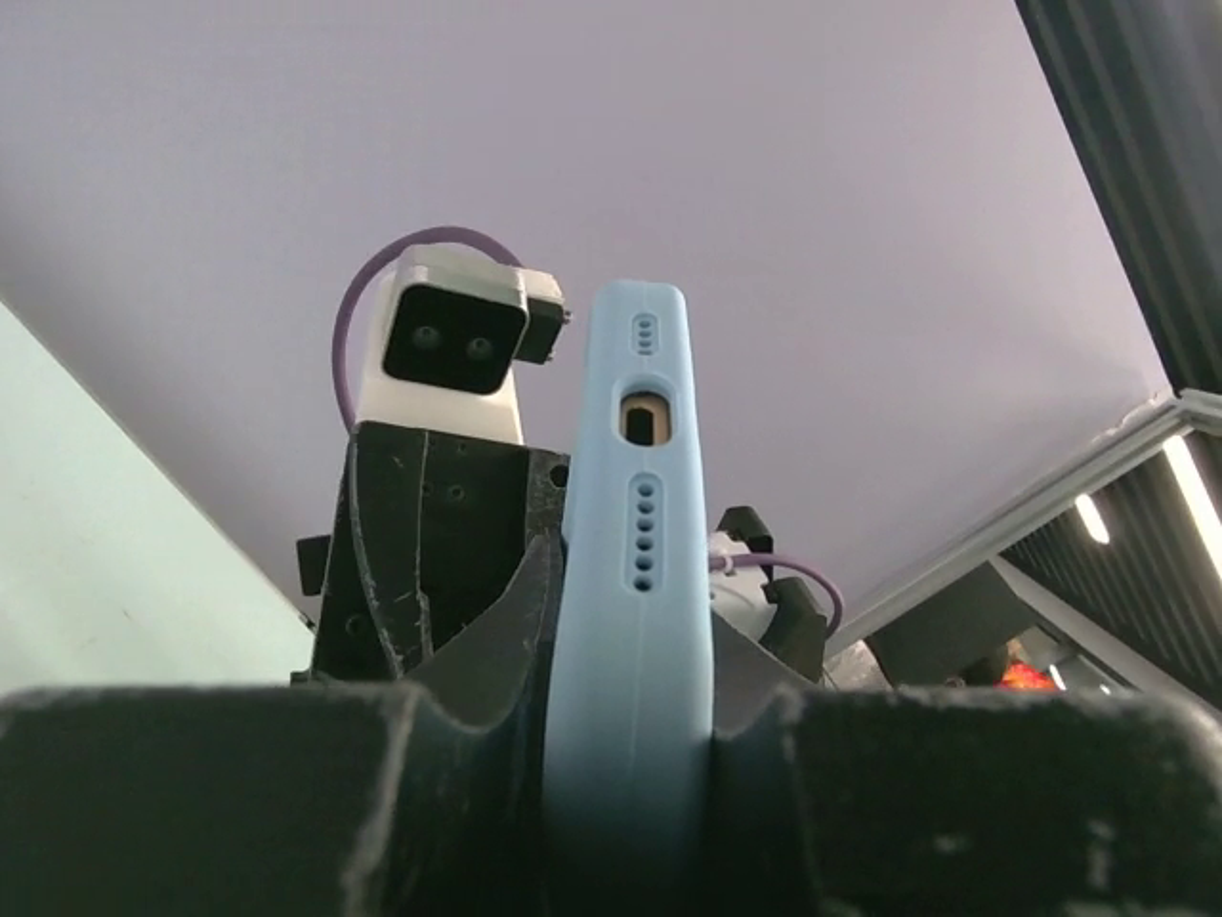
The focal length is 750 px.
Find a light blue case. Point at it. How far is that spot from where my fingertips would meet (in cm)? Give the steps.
Where the fingertips would meet: pixel (608, 553), depth: about 14.9 cm
Light blue case: pixel (631, 696), depth: about 6.7 cm
Ahead = object depth - fingertip depth = 6.7 - 14.9 = -8.2 cm
Right of the fingertips: about 0.3 cm
Down from the fingertips: about 0.3 cm
Straight-line distance = sqrt(ahead^2 + right^2 + down^2) = sqrt((-8.2)^2 + 0.3^2 + 0.3^2) = 8.2 cm
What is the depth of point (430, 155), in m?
0.705
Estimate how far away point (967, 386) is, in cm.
85.7
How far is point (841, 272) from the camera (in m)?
0.794
